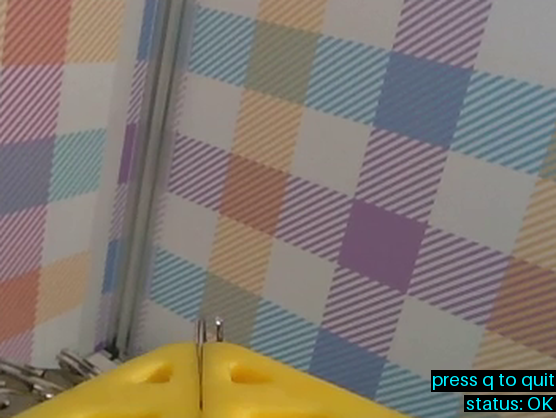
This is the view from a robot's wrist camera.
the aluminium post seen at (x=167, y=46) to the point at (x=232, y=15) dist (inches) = 3.8
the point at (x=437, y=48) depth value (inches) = 26.3
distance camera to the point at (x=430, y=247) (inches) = 28.6
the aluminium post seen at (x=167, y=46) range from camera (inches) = 31.3
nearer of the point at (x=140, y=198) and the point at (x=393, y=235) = point at (x=393, y=235)
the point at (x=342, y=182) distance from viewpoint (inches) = 29.8
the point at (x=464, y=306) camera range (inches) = 28.5
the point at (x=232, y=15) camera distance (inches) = 30.4
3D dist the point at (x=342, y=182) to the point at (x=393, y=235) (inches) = 3.3
